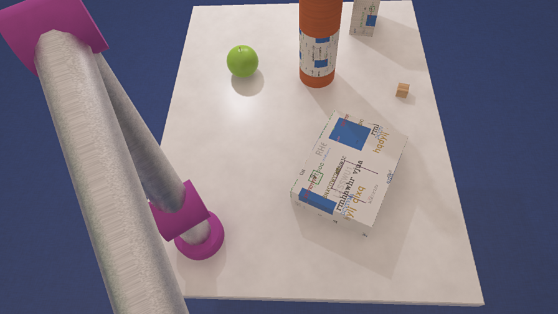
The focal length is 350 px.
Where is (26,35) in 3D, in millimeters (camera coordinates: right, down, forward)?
(-239, -115, 330)

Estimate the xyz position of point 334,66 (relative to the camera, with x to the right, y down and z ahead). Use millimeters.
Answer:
(132, -215, 828)

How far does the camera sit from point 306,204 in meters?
0.678

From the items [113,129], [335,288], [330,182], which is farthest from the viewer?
[330,182]

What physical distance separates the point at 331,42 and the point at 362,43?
22.2 centimetres

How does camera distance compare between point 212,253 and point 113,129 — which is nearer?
point 113,129

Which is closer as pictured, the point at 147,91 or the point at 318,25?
the point at 318,25

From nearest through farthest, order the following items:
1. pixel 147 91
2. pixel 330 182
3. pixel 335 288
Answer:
pixel 335 288
pixel 330 182
pixel 147 91

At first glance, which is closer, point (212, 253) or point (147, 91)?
point (212, 253)

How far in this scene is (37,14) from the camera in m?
0.332

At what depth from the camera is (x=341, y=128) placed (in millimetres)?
727

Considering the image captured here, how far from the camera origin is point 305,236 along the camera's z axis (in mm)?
675

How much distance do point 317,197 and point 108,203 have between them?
0.422 metres

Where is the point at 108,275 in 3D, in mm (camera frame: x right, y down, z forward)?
(-137, 95, 280)

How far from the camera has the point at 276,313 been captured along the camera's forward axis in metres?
1.273

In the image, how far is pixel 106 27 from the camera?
211.9cm

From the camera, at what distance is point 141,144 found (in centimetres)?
44.8

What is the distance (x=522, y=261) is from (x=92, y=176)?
1529 millimetres

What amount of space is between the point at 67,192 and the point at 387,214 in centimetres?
146.2

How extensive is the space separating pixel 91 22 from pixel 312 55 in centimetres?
50.4

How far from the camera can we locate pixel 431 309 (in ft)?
4.101

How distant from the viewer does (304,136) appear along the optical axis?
0.791 m

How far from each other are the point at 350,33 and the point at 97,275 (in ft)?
4.227
